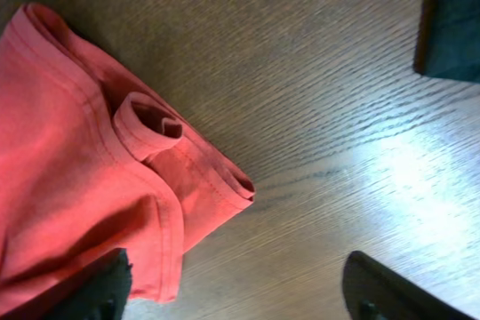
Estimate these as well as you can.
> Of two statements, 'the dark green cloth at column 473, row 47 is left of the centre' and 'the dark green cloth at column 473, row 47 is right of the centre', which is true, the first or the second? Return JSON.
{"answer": "the second"}
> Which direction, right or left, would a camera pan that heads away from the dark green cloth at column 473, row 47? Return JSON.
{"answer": "left"}
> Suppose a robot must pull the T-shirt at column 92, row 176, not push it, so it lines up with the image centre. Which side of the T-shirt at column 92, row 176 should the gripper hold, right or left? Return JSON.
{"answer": "right"}
